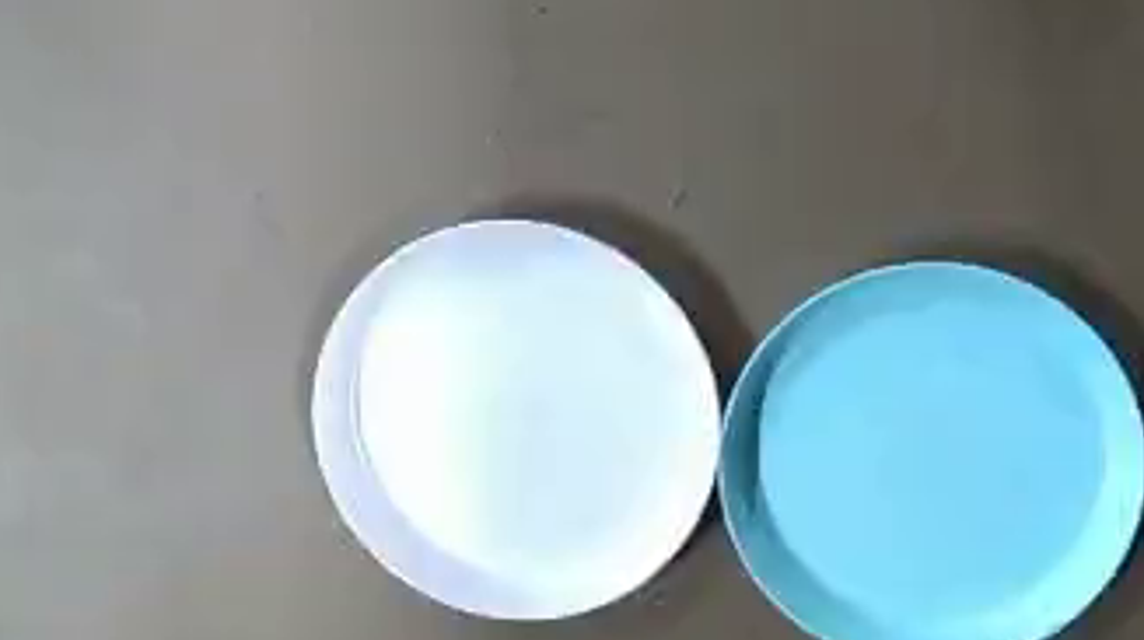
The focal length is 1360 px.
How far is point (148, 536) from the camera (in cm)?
65.0
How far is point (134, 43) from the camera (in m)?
0.609
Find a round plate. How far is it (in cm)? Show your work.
Location: (516, 424)
Endpoints: (313, 419), (718, 419)
Apparent size = 718 - 313 = 405 px
True size ≈ 18.3 cm
Depth = focal length · true size / apparent size = 1360 · 18.3 / 405 = 61.5 cm
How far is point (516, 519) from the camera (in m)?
0.625
